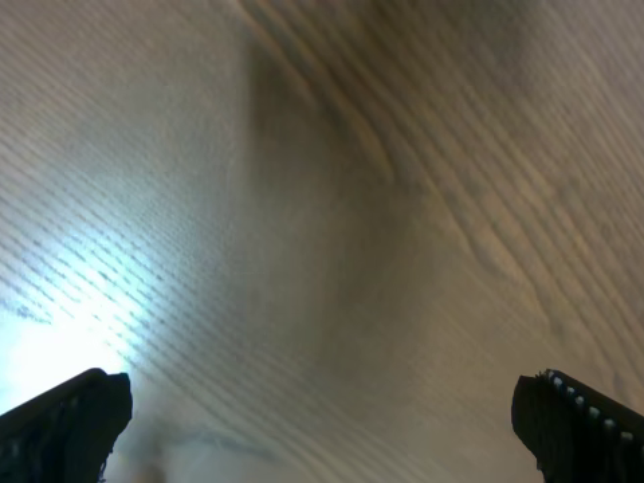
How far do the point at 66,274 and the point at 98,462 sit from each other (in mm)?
168

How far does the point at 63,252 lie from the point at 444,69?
23.3cm

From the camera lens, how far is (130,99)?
220mm

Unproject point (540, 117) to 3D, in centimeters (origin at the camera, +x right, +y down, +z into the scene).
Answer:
(13.7, -7.8, 27.0)

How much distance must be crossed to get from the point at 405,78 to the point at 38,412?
233 mm

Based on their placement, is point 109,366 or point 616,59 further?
point 616,59

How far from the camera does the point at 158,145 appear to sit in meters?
0.227

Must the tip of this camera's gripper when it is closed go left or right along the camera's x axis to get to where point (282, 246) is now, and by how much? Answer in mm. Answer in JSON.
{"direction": "left", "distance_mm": 22}

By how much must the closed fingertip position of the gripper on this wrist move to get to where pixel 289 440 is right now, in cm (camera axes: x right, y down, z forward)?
(-2.1, 9.5, 18.6)

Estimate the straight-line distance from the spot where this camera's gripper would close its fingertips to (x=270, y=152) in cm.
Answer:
16.9

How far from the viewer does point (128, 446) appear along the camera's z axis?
259 millimetres

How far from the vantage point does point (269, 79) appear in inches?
9.12

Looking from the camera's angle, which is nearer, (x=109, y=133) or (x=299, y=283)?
(x=109, y=133)

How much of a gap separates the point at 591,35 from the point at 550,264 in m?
0.147

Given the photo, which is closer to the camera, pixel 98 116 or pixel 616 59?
pixel 98 116

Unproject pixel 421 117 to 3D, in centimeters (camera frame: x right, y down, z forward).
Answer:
(5.8, -7.2, 25.4)

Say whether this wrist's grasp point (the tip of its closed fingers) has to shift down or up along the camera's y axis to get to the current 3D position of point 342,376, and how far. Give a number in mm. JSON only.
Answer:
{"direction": "down", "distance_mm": 53}

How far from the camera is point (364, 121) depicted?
247 millimetres

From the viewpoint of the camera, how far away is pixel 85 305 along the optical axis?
236 mm

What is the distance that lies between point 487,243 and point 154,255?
0.203 metres

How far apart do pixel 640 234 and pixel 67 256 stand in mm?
370

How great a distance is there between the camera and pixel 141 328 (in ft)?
0.806

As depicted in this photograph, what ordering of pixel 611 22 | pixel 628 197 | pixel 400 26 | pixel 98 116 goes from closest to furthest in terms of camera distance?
pixel 98 116
pixel 400 26
pixel 611 22
pixel 628 197

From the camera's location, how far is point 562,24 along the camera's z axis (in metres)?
0.261

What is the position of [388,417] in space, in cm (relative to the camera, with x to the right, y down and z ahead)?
(4.5, 12.0, 29.4)

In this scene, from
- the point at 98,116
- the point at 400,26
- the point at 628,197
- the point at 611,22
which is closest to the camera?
the point at 98,116

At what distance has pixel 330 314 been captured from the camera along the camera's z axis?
0.881 ft
